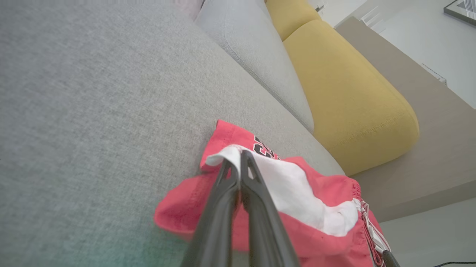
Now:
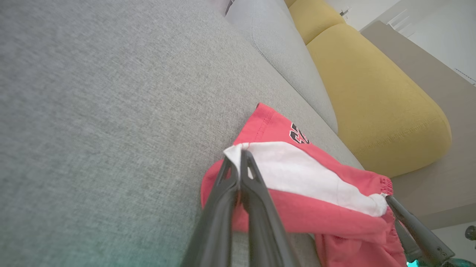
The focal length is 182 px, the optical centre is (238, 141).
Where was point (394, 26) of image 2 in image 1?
[366, 22]
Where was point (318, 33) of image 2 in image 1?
[294, 29]
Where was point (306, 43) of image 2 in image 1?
[283, 40]
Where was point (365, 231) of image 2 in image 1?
[325, 247]
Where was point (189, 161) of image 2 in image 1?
[124, 197]
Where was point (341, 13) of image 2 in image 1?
[317, 9]
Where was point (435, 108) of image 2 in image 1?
[403, 104]
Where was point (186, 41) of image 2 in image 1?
[130, 52]
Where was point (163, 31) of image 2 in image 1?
[100, 43]
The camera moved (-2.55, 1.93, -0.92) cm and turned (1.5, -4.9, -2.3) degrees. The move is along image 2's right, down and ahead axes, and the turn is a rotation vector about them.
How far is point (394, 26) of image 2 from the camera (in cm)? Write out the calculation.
Same point in image 1: (366, 22)
Lens distortion: too large to triangulate
Depth ≈ 141.5 cm
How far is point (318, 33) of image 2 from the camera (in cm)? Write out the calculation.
Same point in image 1: (294, 29)
Lens distortion: small
Without the rotation = (294, 29) rotated by (-1.5, 4.9, 2.3) degrees = (315, 35)
Disparity in x = 315 - 318 = -3 px, too small to triangulate
Depth ≈ 145.3 cm
